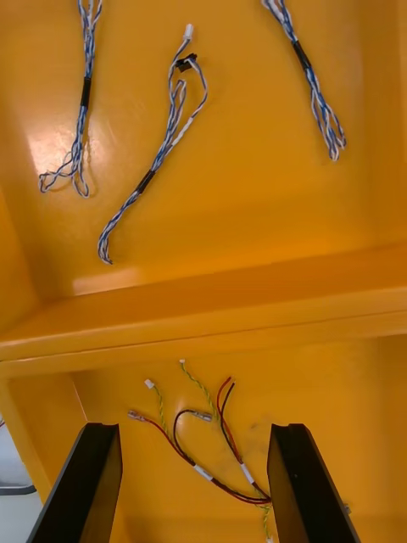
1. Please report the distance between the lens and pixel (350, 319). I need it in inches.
The depth is 7.7 in.
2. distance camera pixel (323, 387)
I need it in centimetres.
Its depth is about 28.2 cm.
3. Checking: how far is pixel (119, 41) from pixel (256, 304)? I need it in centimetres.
Around 19.7 cm, point to point.
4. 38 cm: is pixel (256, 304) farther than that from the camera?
no
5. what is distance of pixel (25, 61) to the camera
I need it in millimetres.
Maybe 237 mm.
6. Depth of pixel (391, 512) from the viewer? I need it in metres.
I'd say 0.312 m.
